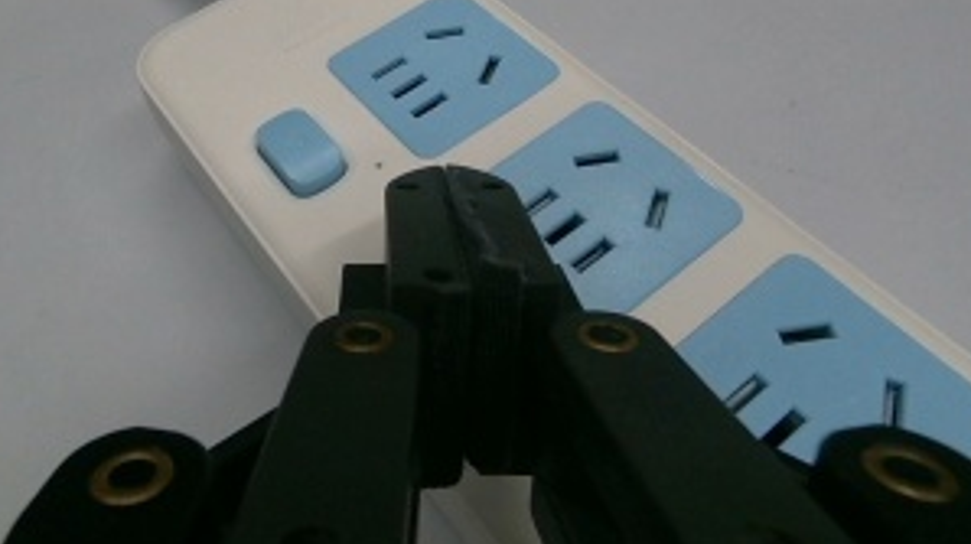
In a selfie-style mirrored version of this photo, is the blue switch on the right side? Yes
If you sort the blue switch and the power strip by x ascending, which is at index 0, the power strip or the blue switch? The blue switch
